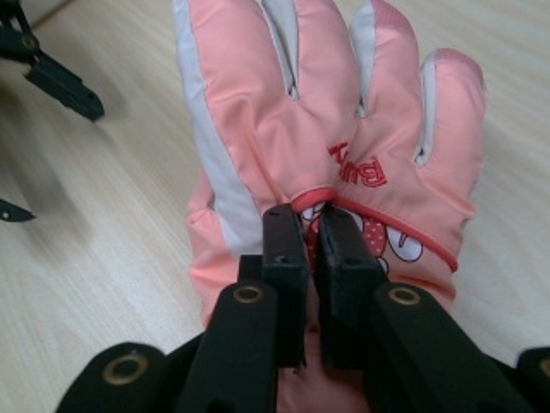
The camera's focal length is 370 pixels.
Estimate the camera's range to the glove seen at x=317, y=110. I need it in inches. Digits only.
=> 3.8
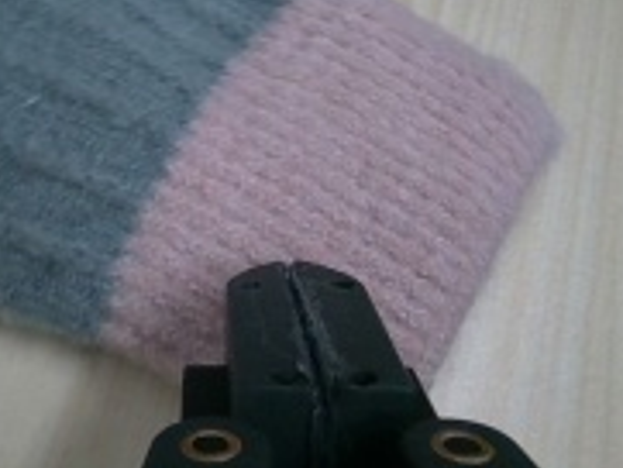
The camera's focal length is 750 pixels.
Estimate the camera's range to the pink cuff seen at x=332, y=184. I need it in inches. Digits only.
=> 5.5
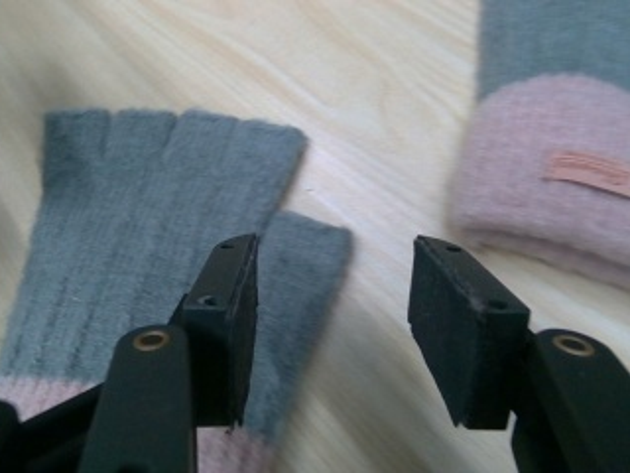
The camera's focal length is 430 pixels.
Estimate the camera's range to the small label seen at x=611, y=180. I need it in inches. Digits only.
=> 4.6
